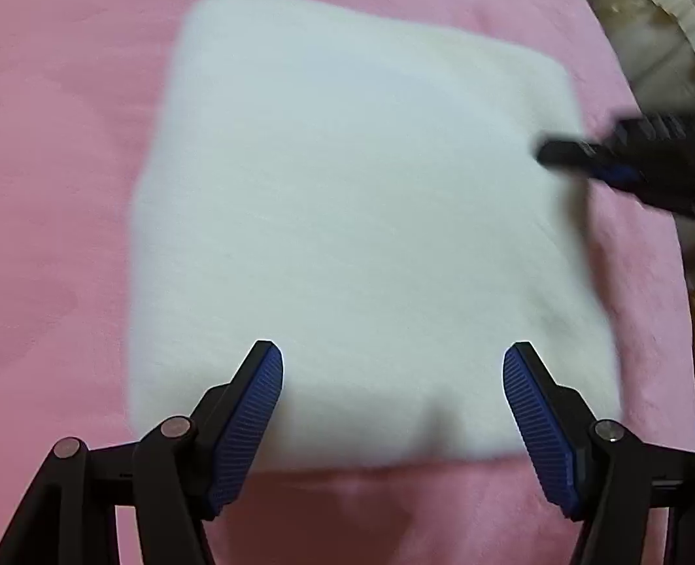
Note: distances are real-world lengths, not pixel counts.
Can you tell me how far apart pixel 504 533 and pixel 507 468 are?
0.181 feet

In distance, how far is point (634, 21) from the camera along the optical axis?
0.702 meters

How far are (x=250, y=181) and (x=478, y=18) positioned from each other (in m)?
0.368

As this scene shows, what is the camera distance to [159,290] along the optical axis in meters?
0.231

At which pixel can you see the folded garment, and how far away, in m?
(365,209), 0.266 m

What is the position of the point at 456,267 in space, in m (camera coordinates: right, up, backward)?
(0.073, 0.010, -0.263)

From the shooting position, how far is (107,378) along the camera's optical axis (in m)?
0.220

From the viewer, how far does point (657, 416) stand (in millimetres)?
319

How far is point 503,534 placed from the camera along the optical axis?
240 mm

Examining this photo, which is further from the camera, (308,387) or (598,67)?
(598,67)

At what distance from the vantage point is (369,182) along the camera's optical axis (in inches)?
10.72

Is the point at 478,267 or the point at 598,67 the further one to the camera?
the point at 598,67

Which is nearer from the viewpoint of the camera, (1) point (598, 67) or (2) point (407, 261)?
(2) point (407, 261)

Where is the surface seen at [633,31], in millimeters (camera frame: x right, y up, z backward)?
(756, 662, -712)

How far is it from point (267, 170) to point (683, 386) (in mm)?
495

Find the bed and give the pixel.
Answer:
(31, 196)

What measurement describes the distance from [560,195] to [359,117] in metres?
0.184

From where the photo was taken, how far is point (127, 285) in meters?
0.233

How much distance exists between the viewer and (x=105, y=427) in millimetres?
213
